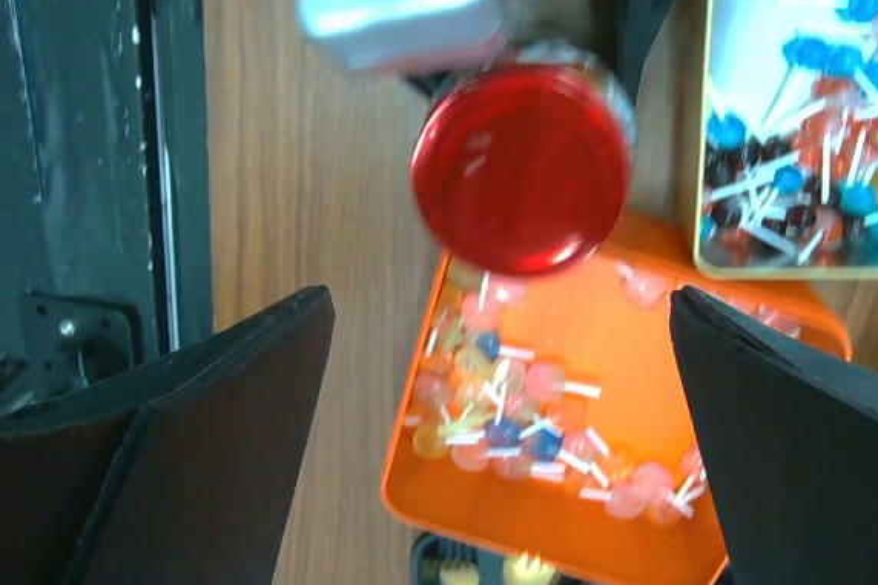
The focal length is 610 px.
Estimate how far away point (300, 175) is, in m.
0.32
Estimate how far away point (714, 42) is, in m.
0.27
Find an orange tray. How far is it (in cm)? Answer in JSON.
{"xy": [574, 317], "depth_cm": 32.7}
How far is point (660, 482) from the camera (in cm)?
35.7
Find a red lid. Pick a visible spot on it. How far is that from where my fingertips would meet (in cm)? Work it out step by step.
Where the fingertips would meet: at (497, 298), depth ≈ 14.9 cm
Red lid: at (524, 154), depth ≈ 16.3 cm
Forward = object depth - fingertip depth = 16.3 - 14.9 = 1.4 cm
Right of the fingertips ≈ 0.7 cm
Down from the fingertips ≈ -3.7 cm
Distance = √(forward² + right² + down²) = √(1.4² + 0.7² + (-3.7)²) = 4.0 cm
